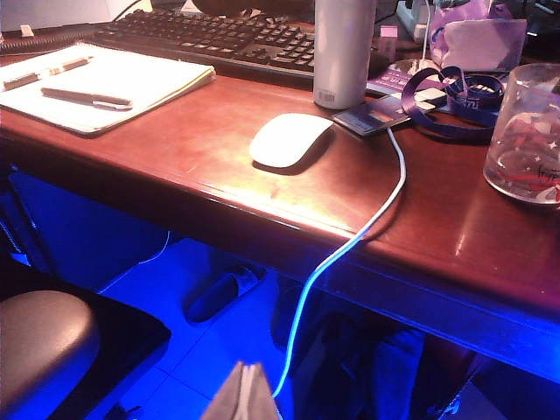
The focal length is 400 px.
the cup at <527, 131> left or right of hand:
right
distance from camera to the cup at <527, 131>:
29.8 cm
